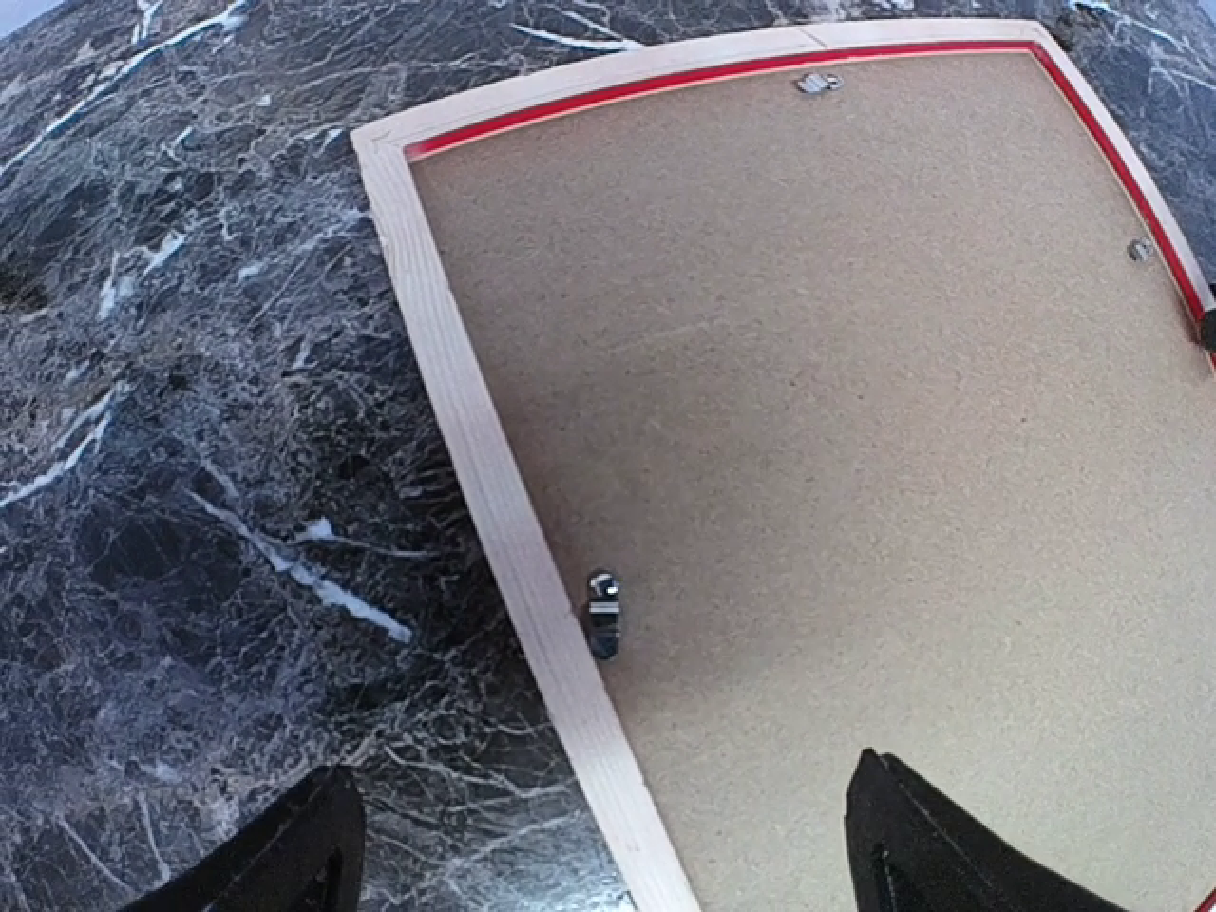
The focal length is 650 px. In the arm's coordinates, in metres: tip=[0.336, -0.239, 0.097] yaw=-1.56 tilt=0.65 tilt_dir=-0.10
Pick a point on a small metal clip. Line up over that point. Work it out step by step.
Small metal clip: at (601, 584)
Going straight down, the gripper lands at: (581, 718)
Offset right in the image ≈ 0.005 m
Offset up in the image ≈ 0.038 m
Image right, in the arm's axes = (cos(yaw), sin(yaw)) = (cos(-1.56), sin(-1.56)) = (0.011, -1.000)
Image up, in the arm's axes = (-sin(yaw), cos(yaw)) = (1.000, 0.011)
Move = offset right · image right + offset up · image up = 0.005 · (0.011, -1.000) + 0.038 · (1.000, 0.011) = (0.038, -0.005) m
Goal = tip + move = (0.336, -0.239) + (0.038, -0.005) = (0.374, -0.244) m
Distance to move = √(0.038² + (-0.005)²) = 0.038 m
Lined up to begin with (within 0.02 m)? 0.038 ≥ 0.02, so no
